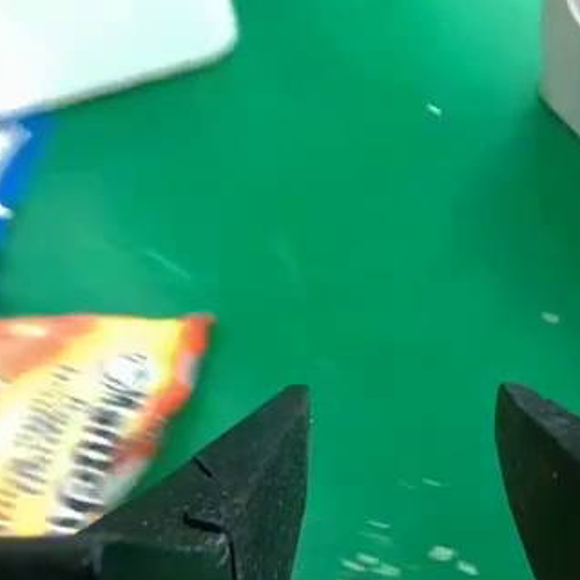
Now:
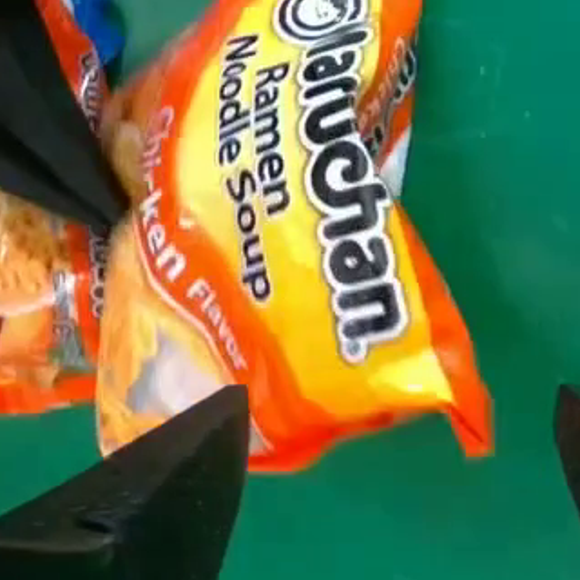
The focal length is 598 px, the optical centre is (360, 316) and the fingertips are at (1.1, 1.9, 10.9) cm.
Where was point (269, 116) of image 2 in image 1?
[57, 433]
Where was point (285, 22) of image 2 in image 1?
[99, 369]
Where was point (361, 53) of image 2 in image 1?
[132, 418]
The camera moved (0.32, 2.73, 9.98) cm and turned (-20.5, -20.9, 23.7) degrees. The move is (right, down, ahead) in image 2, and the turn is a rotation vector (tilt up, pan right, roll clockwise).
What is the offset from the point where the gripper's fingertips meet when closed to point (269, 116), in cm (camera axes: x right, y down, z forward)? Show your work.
Same point in image 1: (57, 433)
Lens distortion: small
Corrected for the turn = (57, 433) rotated by (20.5, 20.9, -23.7) degrees = (319, 276)
Disparity in y = 276 - 116 = 160 px
Pixels from centre = 276 - 316 = -40 px
Depth = (focal length · move down - pixels from centre · move ahead) / disparity = (598 · 2.73 - (-40) · 9.98) / 160 = (1632.54 - (-399.2)) / 160 = 2031.74 / 160 = 12.7 cm
Right of the camera = (x - centre x) · depth / focal length = (269 - 360) · 12.7 / 598 = -1.9 cm
Down from the camera = (y - centre y) · depth / focal length = (116 - 316) · 12.7 / 598 = -4.2 cm
Offset = (right, down, depth) - fingertips = (-1.9, -4.2, 12.7) - (1.1, 1.9, 10.9) = (-3.0, -6.1, 1.8) cm
Would closing now pinch that exact spot? no
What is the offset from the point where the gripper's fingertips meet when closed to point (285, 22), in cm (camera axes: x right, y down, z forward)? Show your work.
Same point in image 1: (99, 369)
Lens distortion: small
Corrected for the turn = (99, 369) rotated by (20.5, 20.9, -23.7) degrees = (324, 211)
Disparity in y = 211 - 22 = 189 px
Pixels from centre = 211 - 316 = -105 px
Depth = (focal length · move down - pixels from centre · move ahead) / disparity = (598 · 2.73 - (-105) · 9.98) / 189 = (1632.54 - (-1047.9)) / 189 = 2680.44 / 189 = 14.2 cm
Right of the camera = (x - centre x) · depth / focal length = (285 - 360) · 14.2 / 598 = -1.8 cm
Down from the camera = (y - centre y) · depth / focal length = (22 - 316) · 14.2 / 598 = -7.0 cm
Offset = (right, down, depth) - fingertips = (-1.8, -7.0, 14.2) - (1.1, 1.9, 10.9) = (-2.9, -8.9, 3.3) cm
Would closing now pinch that exact spot? no
